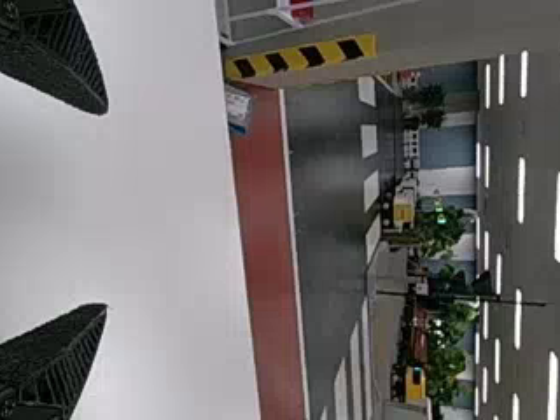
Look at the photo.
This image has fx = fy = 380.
Of the spot at (321, 195) and the spot at (538, 403), which has the smaller depth?
Answer: The spot at (321, 195)
Of the spot at (319, 32) and the spot at (58, 259), which has the smaller depth?
Answer: The spot at (58, 259)
Of the spot at (457, 109) and the spot at (349, 63), which has the smaller depth?
Answer: The spot at (349, 63)
Under 20m from the camera, the spot at (398, 258)? True or false?
Answer: True
